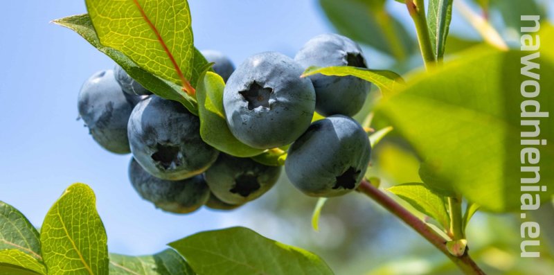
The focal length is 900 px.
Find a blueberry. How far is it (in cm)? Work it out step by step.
Location: (268, 101)
Endpoints: (261, 148), (275, 52)
Apparent span = sqrt((275 - 261)^2 + (148 - 52)^2) = 97 px
Actual span: about 1.7 cm
Depth = focal length * actual span / apparent span = 900 * 1.7 / 97 = 15.8 cm
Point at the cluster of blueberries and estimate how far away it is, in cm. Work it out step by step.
Location: (248, 119)
Endpoints: (97, 142), (361, 107)
Apparent span = sqrt((361 - 97)^2 + (142 - 107)^2) = 266 px
Actual span: about 4.9 cm
Depth = focal length * actual span / apparent span = 900 * 4.9 / 266 = 16.6 cm
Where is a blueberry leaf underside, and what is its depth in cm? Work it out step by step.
Location: (134, 68)
Endpoints: (57, 19), (195, 100)
Apparent span = sqrt((195 - 57)^2 + (100 - 19)^2) = 160 px
Actual span: about 2.9 cm
Depth = focal length * actual span / apparent span = 900 * 2.9 / 160 = 16.3 cm
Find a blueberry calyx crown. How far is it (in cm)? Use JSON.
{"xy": [257, 95], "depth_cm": 15.8}
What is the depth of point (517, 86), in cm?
12.0
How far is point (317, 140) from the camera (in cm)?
16.1
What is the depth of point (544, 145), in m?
0.13
